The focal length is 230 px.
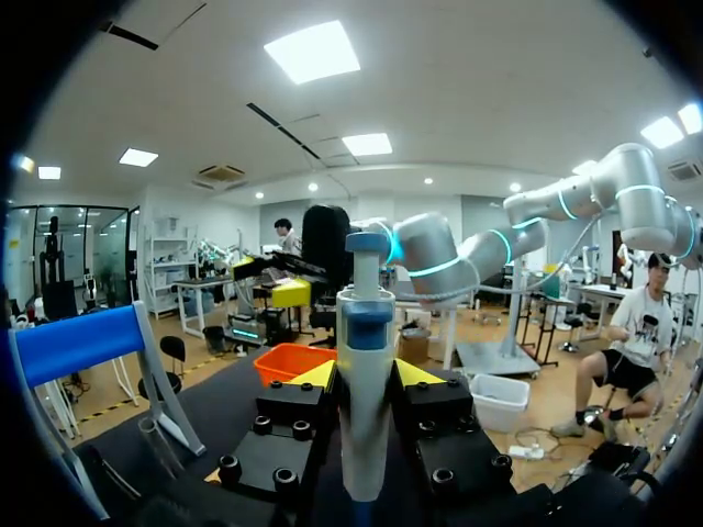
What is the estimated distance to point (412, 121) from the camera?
2.23 meters

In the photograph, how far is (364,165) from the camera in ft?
11.98

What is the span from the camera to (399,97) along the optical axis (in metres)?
1.77

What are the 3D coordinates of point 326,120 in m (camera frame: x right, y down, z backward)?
(-0.406, -1.760, -2.226)

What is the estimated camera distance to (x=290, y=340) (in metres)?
2.78

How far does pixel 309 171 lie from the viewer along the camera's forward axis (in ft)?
12.53

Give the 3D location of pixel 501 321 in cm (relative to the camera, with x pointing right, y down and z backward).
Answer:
(239.3, 81.1, -345.2)

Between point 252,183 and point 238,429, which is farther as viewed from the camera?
point 252,183

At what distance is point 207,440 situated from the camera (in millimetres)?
279

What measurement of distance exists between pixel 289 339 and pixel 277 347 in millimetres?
2428

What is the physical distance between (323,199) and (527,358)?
5.39 metres

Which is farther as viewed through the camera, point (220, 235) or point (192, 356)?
point (220, 235)

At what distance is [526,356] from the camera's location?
1859 mm

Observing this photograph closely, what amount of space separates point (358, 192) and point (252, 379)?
17.046ft

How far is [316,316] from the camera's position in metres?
2.45

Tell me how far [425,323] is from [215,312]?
12.026 ft

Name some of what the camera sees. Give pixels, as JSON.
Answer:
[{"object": "pipette", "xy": [365, 363]}]

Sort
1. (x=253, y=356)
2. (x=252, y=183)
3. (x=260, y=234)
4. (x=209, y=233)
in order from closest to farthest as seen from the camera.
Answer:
(x=253, y=356) → (x=252, y=183) → (x=209, y=233) → (x=260, y=234)
